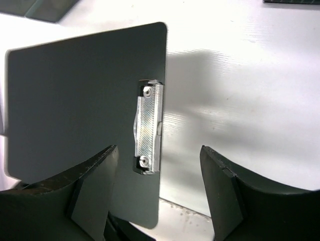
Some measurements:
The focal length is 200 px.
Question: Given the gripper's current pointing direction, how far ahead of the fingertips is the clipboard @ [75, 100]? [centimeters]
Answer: 10.9 centimeters

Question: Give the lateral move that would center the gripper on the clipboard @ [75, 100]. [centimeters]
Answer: left by 11.2 centimeters

